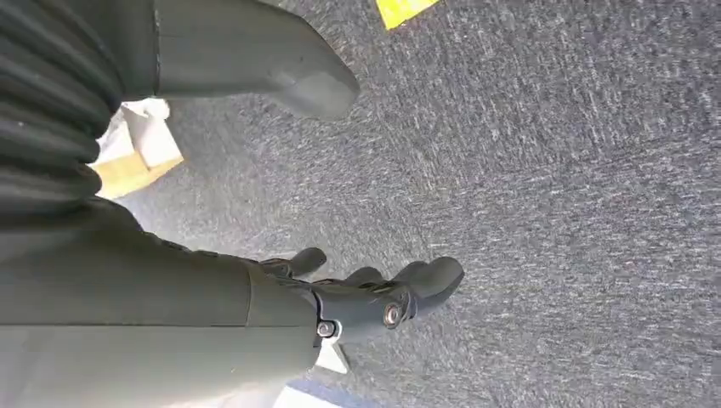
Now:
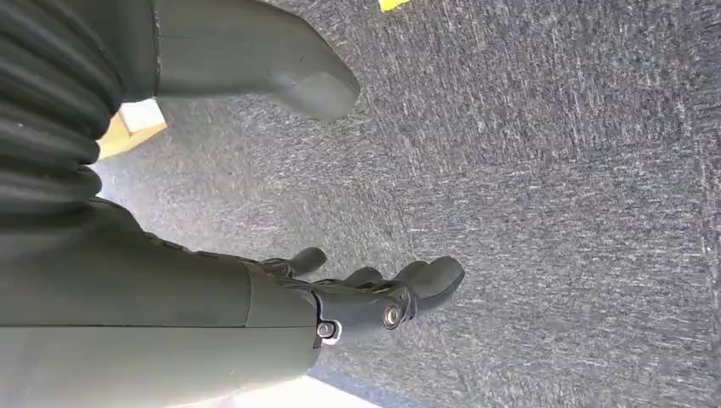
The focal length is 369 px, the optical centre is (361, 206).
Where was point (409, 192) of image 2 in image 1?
[426, 207]
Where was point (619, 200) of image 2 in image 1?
[648, 198]
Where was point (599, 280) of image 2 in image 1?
[636, 285]
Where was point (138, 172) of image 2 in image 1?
[157, 207]
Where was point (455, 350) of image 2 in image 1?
[486, 369]
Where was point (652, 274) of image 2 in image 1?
[694, 276]
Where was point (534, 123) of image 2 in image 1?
[550, 126]
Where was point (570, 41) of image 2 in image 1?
[581, 40]
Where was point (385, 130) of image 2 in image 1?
[398, 146]
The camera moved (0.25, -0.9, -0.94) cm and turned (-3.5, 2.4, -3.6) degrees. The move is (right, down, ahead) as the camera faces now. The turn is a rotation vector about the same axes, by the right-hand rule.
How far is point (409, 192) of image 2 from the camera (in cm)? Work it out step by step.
In image 1: (426, 207)
Lens distortion: small
Corrected for the turn = (426, 207) rotated by (3.5, -2.4, 3.6) degrees = (411, 188)
Shift in y = 188 - 192 = -4 px, too small to triangulate
Depth by eye ≈ 75.9 cm
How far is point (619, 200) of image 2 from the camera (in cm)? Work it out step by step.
In image 1: (648, 198)
Lens distortion: small
Corrected for the turn = (648, 198) rotated by (3.5, -2.4, 3.6) degrees = (625, 193)
Shift in y = 193 - 200 = -7 px, too small to triangulate
Depth by eye ≈ 52.6 cm
